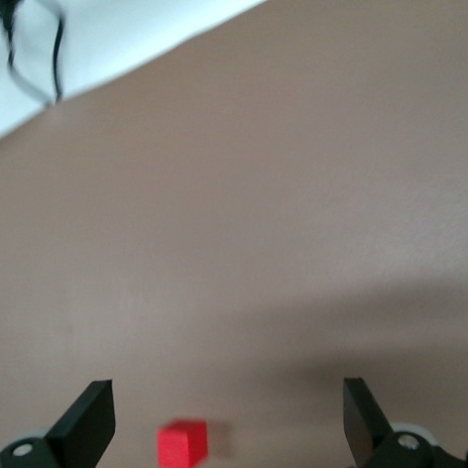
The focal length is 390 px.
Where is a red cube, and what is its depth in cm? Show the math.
Location: (182, 444)
Opposite edges: (156, 446), (208, 446)
Apparent size = 208 - 156 = 52 px
True size: about 4.9 cm
Depth = focal length * true size / apparent size = 390 * 4.9 / 52 = 36.8 cm
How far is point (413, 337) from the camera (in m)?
0.32
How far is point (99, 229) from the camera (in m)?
0.45
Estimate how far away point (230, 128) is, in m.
0.39
